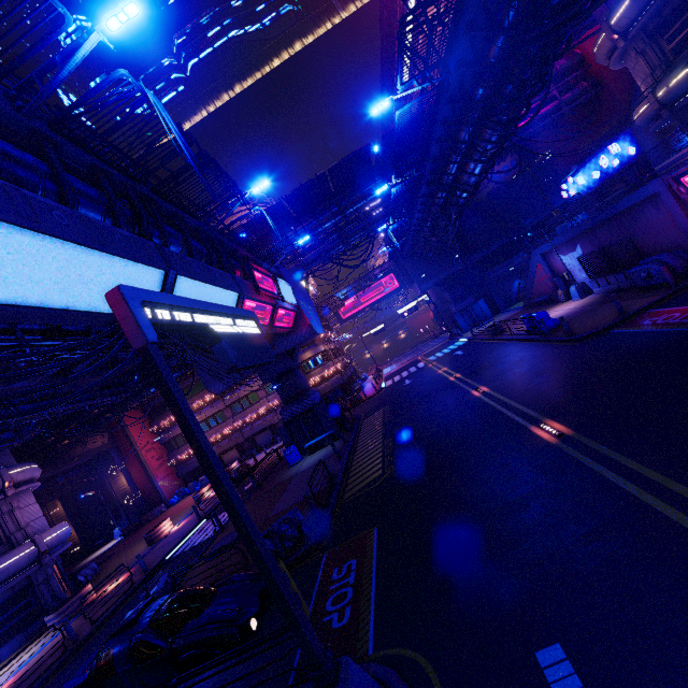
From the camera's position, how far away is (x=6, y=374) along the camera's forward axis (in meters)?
5.83

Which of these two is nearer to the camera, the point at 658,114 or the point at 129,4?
the point at 129,4

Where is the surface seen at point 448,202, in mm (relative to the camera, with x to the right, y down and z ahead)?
(7908, -10665, 25953)

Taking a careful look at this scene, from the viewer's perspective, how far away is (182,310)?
6426 millimetres

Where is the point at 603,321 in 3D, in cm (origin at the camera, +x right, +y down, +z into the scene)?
(1245, -106, 1650)

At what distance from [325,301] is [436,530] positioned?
38.9 m

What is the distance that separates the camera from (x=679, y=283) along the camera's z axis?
1574 centimetres

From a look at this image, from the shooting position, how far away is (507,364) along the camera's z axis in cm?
1931

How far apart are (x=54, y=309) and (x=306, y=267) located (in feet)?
91.8

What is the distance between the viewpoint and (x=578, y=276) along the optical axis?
24.9 meters

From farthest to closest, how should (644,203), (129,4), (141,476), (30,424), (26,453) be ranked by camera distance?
(141,476), (26,453), (30,424), (644,203), (129,4)

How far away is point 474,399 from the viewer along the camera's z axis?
1673 centimetres

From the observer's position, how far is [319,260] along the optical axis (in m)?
33.3

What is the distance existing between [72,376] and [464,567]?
8570 mm

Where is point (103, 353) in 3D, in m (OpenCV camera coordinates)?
(-9.37, 0.36, 13.42)

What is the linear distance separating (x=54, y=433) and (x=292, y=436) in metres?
22.0

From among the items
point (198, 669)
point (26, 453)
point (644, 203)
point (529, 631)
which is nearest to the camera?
point (529, 631)

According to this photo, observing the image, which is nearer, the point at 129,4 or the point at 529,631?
the point at 529,631

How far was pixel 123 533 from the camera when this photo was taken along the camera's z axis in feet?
117

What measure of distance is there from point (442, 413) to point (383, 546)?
9.38 meters

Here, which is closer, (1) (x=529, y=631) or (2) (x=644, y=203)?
(1) (x=529, y=631)

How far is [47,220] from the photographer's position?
6.49m

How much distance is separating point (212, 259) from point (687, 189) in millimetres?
19817
